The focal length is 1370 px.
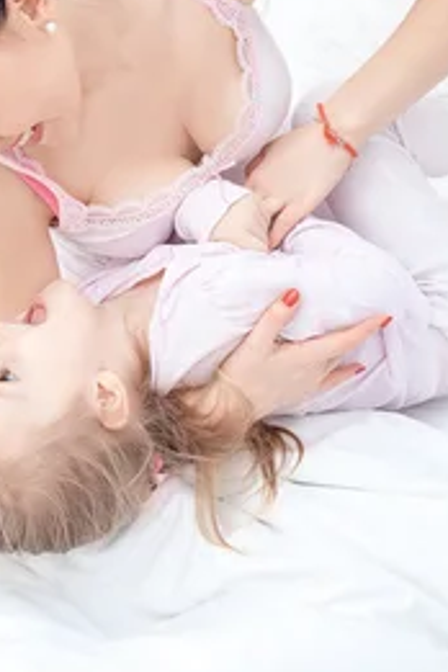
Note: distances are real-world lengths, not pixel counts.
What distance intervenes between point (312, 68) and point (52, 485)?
3.18 ft

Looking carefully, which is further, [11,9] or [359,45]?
[359,45]

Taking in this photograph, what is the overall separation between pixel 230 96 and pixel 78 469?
0.43 metres

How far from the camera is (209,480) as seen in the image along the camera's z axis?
1.29 meters

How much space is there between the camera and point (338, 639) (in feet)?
3.68

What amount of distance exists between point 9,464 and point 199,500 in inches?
7.2

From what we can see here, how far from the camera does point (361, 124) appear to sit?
55.2 inches

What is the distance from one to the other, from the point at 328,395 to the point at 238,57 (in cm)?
36

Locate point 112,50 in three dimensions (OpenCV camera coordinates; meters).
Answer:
(-0.11, -0.28, 1.33)

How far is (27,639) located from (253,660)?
0.63ft

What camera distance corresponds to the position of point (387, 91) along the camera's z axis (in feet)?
4.59

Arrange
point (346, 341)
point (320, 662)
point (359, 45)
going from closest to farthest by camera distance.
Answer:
point (320, 662), point (346, 341), point (359, 45)

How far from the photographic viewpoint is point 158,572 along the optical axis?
49.7 inches

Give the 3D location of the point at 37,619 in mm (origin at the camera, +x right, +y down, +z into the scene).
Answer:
(-163, 247, 1191)

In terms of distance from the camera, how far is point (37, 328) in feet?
4.32

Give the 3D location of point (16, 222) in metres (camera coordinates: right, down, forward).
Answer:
(-0.22, -0.12, 1.42)

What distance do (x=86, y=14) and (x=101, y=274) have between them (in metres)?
0.31

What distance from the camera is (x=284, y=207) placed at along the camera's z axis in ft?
4.57

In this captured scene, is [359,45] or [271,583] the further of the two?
[359,45]

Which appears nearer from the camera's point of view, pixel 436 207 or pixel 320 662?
pixel 320 662

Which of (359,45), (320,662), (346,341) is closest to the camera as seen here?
(320,662)

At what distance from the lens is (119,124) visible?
139cm

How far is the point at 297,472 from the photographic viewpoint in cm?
131
